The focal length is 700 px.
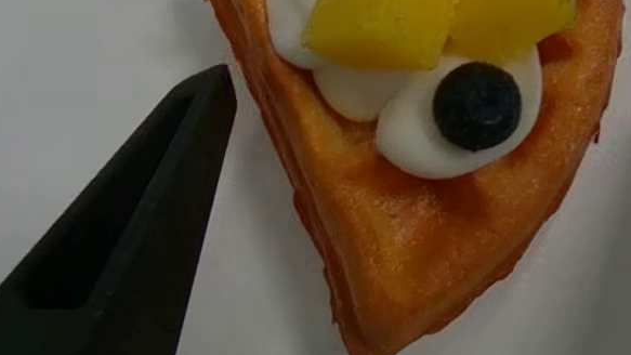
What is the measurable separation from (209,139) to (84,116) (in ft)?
0.248

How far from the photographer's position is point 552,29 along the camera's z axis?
0.109m

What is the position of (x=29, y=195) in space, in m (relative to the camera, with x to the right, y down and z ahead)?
(-0.064, 0.003, 0.177)

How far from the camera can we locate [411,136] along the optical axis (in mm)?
110

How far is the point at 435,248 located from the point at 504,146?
0.020m

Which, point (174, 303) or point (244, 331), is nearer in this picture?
point (174, 303)

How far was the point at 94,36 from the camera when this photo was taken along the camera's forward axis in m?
0.181

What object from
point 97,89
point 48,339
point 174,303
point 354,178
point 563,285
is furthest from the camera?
point 97,89

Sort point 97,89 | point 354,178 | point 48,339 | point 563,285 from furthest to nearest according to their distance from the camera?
point 97,89, point 563,285, point 354,178, point 48,339

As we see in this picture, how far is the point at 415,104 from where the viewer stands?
110 mm

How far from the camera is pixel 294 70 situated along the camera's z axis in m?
0.122

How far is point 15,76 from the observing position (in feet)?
0.602

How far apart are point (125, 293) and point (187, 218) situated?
2.1 centimetres

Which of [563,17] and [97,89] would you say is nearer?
[563,17]

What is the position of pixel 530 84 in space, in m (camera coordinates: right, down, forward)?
(0.036, -0.015, 0.112)

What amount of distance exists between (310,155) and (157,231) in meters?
0.035

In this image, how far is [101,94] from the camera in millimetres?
178

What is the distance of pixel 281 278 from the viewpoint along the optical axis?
0.528ft

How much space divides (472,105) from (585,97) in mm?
28

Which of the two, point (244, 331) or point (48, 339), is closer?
point (48, 339)

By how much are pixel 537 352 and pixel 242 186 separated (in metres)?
0.075

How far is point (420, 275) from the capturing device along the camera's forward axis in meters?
0.115

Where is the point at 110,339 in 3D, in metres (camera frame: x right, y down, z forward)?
(-0.021, 0.017, 0.081)
